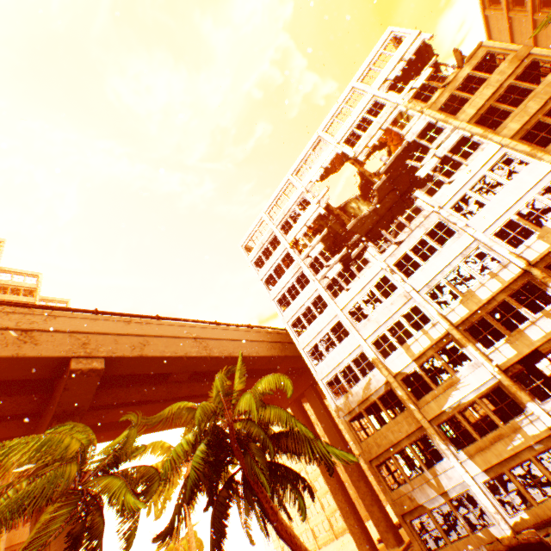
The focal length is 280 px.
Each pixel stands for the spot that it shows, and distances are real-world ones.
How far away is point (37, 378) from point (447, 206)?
87.5 feet

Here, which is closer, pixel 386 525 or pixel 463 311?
pixel 463 311

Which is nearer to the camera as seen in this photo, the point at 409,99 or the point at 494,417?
the point at 494,417

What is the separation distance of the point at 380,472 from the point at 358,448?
173 cm

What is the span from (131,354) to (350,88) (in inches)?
1148

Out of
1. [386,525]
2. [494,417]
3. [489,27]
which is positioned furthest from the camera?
[489,27]

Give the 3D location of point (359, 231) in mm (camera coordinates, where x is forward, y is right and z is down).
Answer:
(25891, 7889, -4167)

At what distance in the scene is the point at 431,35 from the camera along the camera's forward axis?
21516mm

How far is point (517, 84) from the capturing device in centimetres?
1681

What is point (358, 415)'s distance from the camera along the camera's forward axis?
21.5 metres

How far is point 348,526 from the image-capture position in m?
26.4

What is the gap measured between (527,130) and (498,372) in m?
13.9

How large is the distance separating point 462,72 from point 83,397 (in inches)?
1276

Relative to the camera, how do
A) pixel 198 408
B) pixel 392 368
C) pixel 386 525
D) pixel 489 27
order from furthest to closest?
pixel 489 27 > pixel 386 525 > pixel 392 368 > pixel 198 408

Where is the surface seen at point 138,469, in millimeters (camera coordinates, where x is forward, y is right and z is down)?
(10312, -5140, 7267)

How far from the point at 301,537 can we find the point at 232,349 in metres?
57.5

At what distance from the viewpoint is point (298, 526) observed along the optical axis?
56.6 metres

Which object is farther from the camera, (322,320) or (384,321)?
(322,320)

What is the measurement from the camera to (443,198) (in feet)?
60.1

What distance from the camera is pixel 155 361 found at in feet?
61.5

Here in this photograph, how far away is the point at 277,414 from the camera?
12602mm

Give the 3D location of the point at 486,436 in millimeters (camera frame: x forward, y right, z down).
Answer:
(14578, 11184, 8542)

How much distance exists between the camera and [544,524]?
1262 cm
